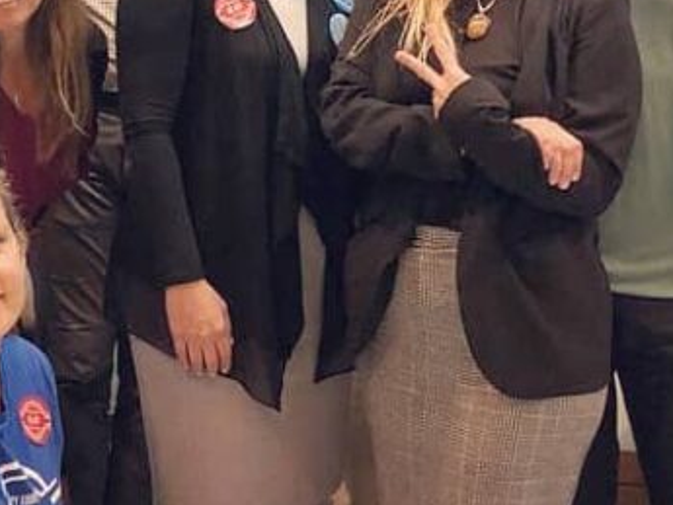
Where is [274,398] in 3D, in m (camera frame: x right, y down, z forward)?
(-0.08, 0.19, 2.10)

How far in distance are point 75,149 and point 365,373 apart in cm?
54

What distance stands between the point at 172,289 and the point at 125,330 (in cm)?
22

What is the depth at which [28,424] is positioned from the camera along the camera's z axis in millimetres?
1798

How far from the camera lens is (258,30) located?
2.03 meters

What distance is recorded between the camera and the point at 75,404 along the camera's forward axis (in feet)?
8.97

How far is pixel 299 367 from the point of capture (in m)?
2.13

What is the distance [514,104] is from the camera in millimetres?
1913

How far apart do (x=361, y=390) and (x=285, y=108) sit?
38 centimetres

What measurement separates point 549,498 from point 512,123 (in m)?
0.48

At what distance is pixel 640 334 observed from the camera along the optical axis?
2.09 metres

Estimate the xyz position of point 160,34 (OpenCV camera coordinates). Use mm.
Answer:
(-223, -278, 2011)

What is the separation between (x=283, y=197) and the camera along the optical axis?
206cm

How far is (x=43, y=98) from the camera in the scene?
7.27 feet

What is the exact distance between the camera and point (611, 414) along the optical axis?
2257mm

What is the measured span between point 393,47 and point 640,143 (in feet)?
1.11

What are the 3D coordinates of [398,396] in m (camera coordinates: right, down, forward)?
(0.08, 0.18, 2.03)

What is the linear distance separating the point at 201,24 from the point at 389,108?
11.1 inches
